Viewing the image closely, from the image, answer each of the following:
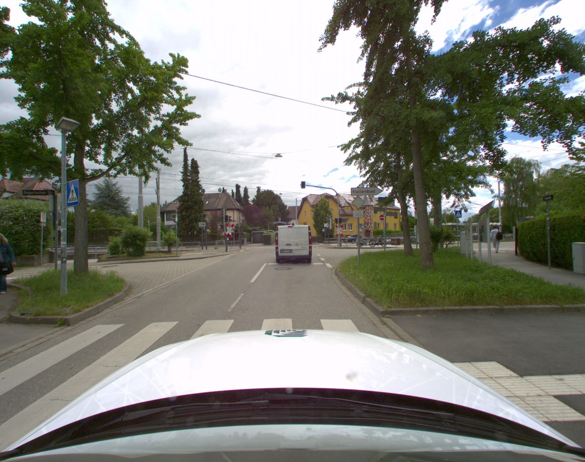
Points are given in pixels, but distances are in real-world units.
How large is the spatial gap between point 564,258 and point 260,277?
11.0 metres

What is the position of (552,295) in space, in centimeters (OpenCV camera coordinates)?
(475, 117, 491)

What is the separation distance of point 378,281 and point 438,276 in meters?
1.19

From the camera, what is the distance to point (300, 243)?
12.5 meters

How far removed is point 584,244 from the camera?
8.45m

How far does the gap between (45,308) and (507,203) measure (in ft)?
202

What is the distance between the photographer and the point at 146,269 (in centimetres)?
1207

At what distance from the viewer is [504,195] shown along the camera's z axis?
4858cm

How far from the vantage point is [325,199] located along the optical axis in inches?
2095

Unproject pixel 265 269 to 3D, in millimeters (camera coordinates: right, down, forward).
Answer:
(-1152, 1600, 10781)

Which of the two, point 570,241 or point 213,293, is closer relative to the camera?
point 213,293

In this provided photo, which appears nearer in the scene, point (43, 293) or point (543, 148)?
point (43, 293)

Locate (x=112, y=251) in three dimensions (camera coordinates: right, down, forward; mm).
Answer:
(-13118, 1486, 18126)

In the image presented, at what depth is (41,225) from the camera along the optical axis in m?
14.7

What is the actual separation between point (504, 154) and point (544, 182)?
64718 mm

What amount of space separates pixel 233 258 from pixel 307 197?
42.2m

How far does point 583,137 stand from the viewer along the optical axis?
6.03m

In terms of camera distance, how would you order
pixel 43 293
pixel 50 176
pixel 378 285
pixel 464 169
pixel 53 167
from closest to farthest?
pixel 378 285 < pixel 43 293 < pixel 53 167 < pixel 50 176 < pixel 464 169

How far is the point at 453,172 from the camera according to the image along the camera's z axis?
40.5 feet

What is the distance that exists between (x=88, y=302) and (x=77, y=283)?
7.69 ft

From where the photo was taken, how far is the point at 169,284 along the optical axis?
8306 mm

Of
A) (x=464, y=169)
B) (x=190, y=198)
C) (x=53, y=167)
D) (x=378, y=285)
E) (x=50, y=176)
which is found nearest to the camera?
(x=378, y=285)

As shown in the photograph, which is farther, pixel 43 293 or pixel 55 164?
pixel 55 164
